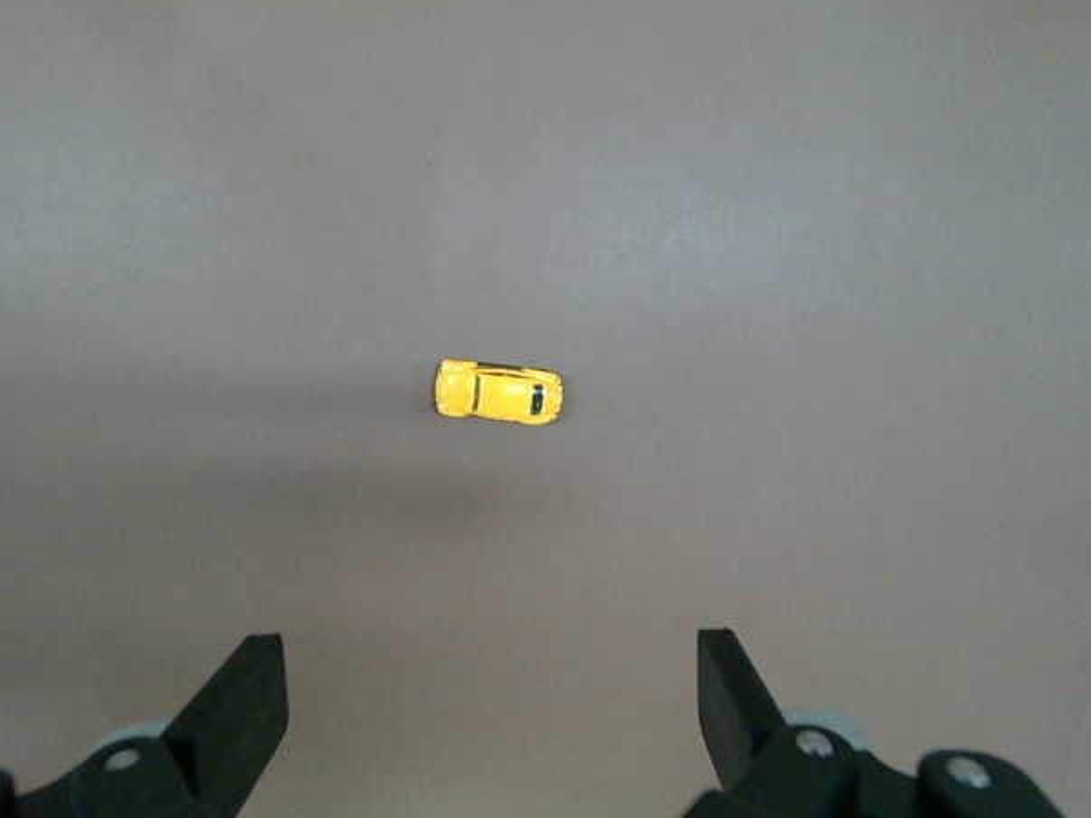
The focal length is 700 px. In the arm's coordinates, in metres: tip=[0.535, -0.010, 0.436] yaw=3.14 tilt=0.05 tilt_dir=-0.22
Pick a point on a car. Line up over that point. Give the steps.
Car: pixel (512, 393)
Spot straight below the gripper: (544, 406)
Offset right in the image ≈ -0.025 m
Offset up in the image ≈ 0.013 m
Image right, in the arm's axes = (cos(yaw), sin(yaw)) = (cos(3.14), sin(3.14)) = (-1.000, 0.002)
Image up, in the arm's axes = (-sin(yaw), cos(yaw)) = (-0.002, -1.000)
Move = offset right × image right + offset up × image up = -0.025 × (-1.000, 0.002) + 0.013 × (-0.002, -1.000) = (0.025, -0.013) m
Goal = tip + move = (0.535, -0.010) + (0.025, -0.013) = (0.560, -0.023) m
Length of the move = √(0.025² + (-0.013)²) = 0.028 m
Lined up before moving (within 0.02 m)? 0.028 ≥ 0.02, so no
